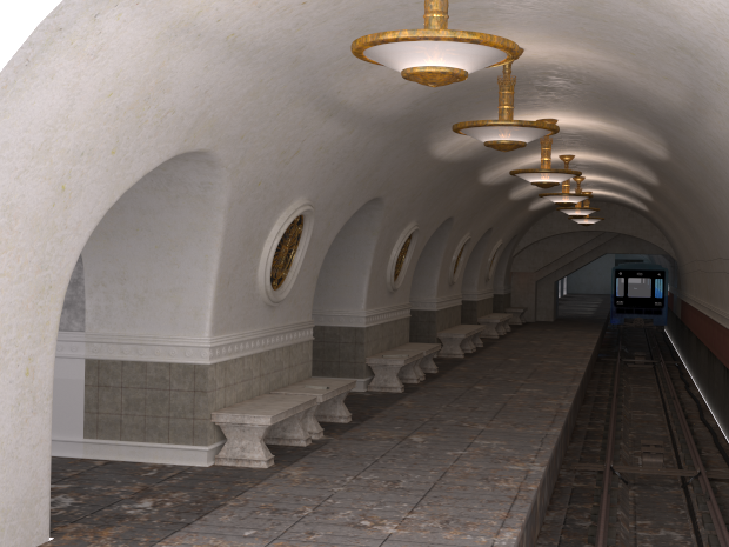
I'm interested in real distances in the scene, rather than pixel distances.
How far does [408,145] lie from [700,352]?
15.1 m

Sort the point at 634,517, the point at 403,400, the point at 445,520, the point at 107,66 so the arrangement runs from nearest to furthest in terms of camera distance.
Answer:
the point at 107,66 < the point at 445,520 < the point at 634,517 < the point at 403,400

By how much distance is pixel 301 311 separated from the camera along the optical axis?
41.8 feet

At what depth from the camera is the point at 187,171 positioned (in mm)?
9157

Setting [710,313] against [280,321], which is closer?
[280,321]

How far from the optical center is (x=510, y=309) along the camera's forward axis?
3355 centimetres

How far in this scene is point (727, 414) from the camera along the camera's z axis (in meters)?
18.4

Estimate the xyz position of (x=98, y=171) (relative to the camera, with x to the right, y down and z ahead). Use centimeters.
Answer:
(-180, -69, 714)

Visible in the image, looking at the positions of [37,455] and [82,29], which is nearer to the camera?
[82,29]

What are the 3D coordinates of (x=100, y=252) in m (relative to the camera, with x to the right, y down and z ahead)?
(-2.53, -0.20, 10.14)

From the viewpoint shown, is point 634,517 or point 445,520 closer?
point 445,520

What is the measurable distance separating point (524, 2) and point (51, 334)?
4.25 metres

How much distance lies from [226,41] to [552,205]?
2473 cm

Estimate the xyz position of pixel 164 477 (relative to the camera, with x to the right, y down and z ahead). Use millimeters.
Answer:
(-1806, 1836, 9493)

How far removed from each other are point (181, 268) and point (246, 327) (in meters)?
1.23

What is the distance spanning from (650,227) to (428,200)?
17456mm

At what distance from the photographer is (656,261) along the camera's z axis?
182 feet

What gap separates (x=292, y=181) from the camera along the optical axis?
10.7 meters

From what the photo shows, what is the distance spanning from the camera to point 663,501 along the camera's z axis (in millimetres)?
13812

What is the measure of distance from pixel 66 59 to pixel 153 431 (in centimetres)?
498

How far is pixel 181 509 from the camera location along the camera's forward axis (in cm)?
828

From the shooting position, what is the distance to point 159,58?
6756mm

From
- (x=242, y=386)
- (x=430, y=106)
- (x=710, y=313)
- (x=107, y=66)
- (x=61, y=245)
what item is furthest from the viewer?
(x=710, y=313)
